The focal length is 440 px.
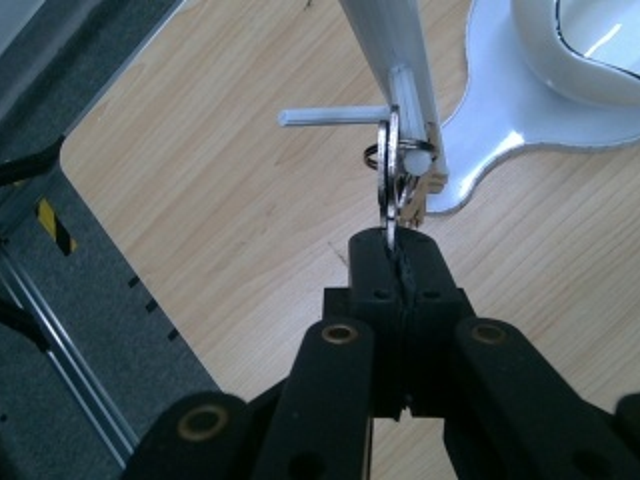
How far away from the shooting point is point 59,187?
49.95 inches

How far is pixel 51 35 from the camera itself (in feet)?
4.079

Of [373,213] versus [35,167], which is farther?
[35,167]

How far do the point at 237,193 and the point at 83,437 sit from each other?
1.138 meters

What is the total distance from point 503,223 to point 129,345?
1099 millimetres

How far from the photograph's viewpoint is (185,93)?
1.306 ft

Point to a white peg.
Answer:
(413,159)

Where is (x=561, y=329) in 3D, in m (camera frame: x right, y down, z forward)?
(0.164, 0.061, 0.285)

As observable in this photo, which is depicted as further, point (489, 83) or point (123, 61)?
point (123, 61)

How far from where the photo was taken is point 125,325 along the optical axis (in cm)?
116.5

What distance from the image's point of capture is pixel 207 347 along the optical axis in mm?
372

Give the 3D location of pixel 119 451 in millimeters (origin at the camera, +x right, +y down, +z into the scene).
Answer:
(-519, 547, 1146)

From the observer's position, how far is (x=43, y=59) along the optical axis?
4.176 ft

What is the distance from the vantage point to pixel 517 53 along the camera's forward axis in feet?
0.971

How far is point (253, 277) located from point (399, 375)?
290 millimetres

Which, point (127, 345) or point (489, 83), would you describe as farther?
point (127, 345)

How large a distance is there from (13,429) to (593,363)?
1506 mm

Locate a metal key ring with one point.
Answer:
[387,175]

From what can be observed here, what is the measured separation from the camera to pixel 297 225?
0.353 meters
